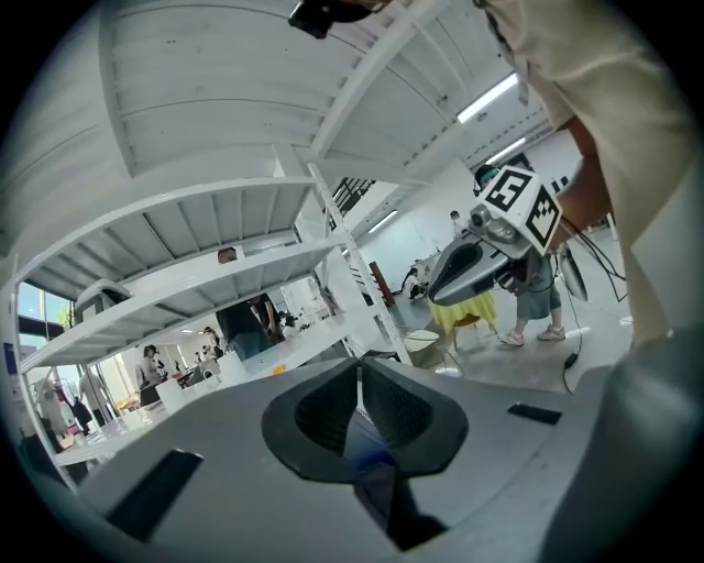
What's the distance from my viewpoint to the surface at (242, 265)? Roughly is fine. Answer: Approximately 57 centimeters.
